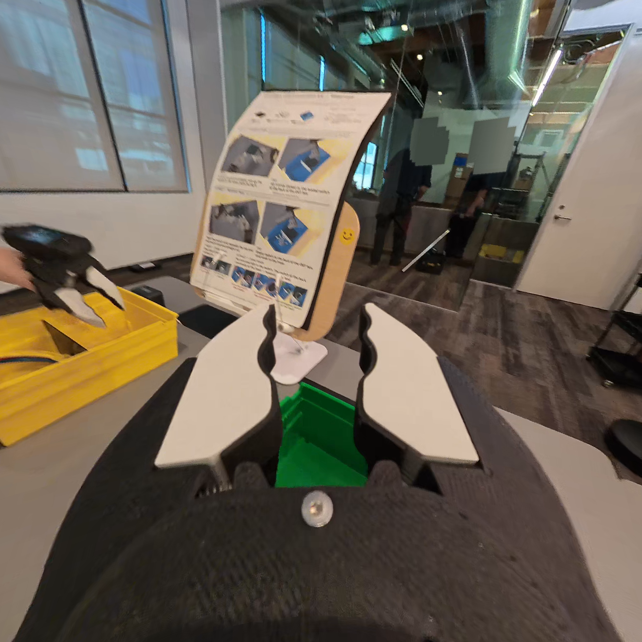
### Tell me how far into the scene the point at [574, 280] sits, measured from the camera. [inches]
122.5 inches or so.

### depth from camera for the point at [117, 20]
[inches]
Depth: 90.6 inches.

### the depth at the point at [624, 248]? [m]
I'd estimate 2.814 metres.

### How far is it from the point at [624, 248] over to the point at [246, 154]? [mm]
About 4063 millimetres.

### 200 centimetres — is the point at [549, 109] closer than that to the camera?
no

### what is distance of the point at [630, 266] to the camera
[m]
2.840 metres or so.

